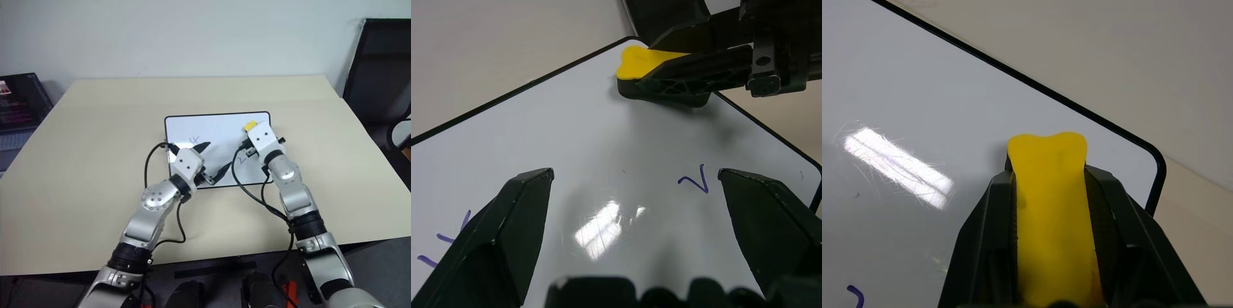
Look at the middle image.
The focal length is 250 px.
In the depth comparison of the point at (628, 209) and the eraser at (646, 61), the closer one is the point at (628, 209).
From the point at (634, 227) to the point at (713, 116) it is 113 millimetres.
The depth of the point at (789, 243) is 66 millimetres.
